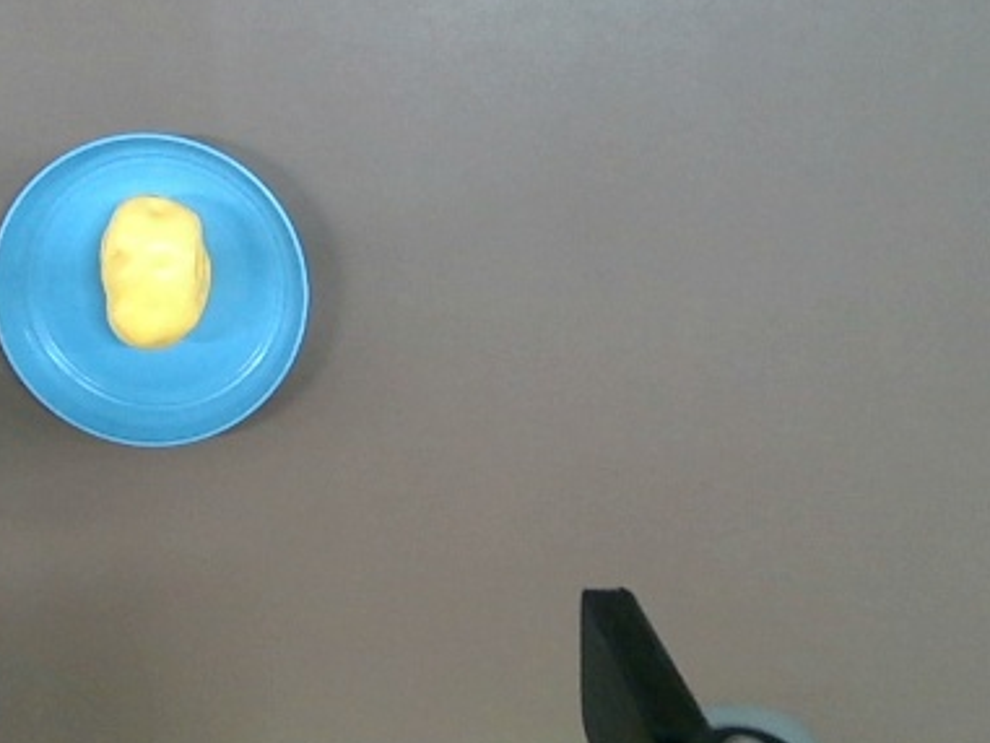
**Assuming grippers parked at each side edge of the image and the closer one picks things up, will the right gripper pick up the yellow potato? Answer in JSON.**
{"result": "no"}

**If a camera held a short fixed distance away must tile images to capture a whole object, which of the yellow potato or the blue plate seen at (175, 396) would need more tiles? Answer in JSON.**
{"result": "the blue plate"}

**When grasped by the same hand, would the blue plate seen at (175, 396) stick out less far from the fingers than the yellow potato? Answer in JSON.**
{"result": "no"}

